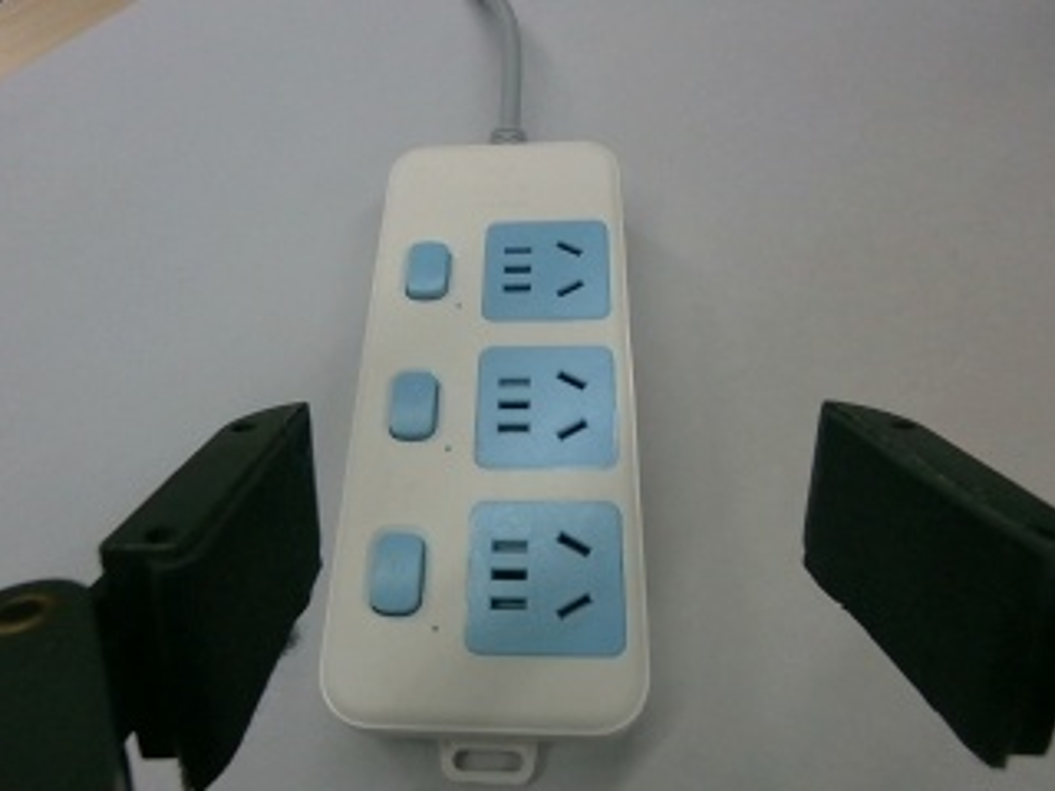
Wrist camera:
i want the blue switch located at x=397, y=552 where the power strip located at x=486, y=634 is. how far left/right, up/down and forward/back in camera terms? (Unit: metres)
0.021m right, then 0.016m down, then 0.009m back

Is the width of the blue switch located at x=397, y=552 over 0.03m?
Nope

